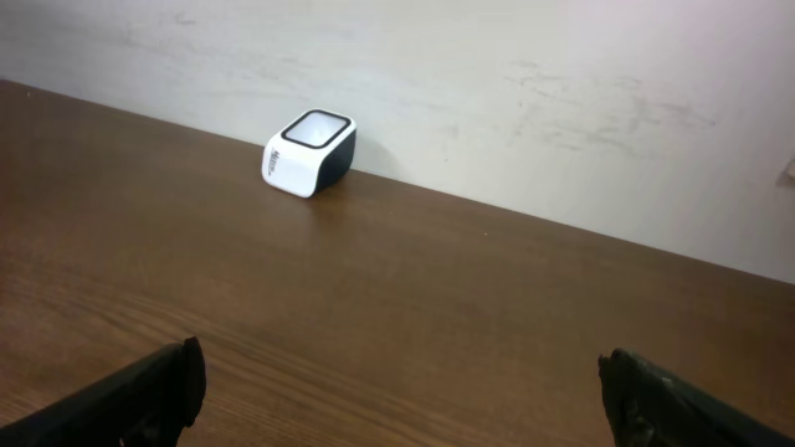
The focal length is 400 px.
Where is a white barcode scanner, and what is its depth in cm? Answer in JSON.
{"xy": [307, 159], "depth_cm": 52.6}
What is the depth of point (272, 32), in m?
0.61
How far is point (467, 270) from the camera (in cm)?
46.0
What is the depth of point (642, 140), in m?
0.54
